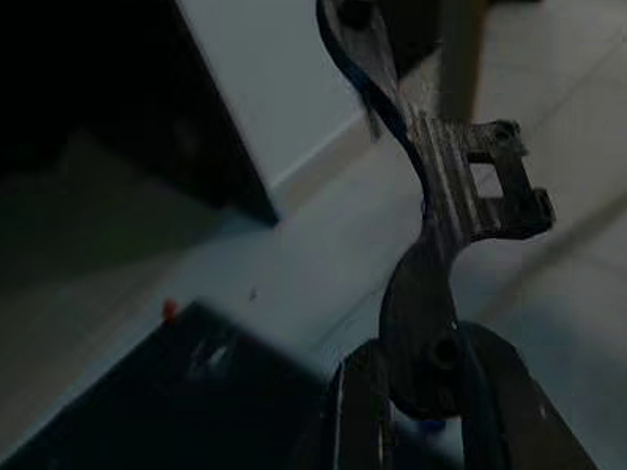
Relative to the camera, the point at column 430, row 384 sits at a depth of 10.2cm.
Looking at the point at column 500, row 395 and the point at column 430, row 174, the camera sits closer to the point at column 500, row 395.
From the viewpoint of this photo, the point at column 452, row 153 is 14.4cm away.
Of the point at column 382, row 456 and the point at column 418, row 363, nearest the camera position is the point at column 382, row 456.
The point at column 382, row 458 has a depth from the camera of 7.1cm.
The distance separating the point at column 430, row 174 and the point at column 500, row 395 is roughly 6.9cm.
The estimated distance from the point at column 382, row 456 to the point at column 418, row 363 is 3.5cm.
